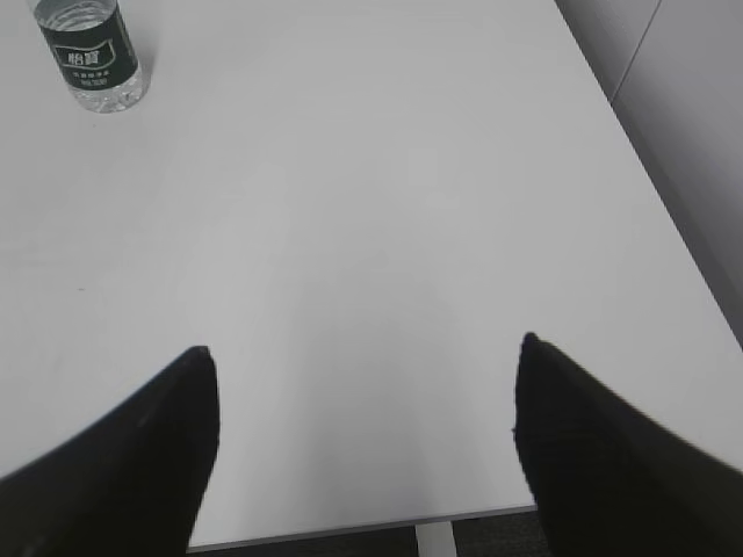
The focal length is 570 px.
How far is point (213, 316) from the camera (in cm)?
37.2
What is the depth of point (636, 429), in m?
0.09
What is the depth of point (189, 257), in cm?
39.8
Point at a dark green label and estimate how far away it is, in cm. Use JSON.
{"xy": [88, 56], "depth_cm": 43.8}
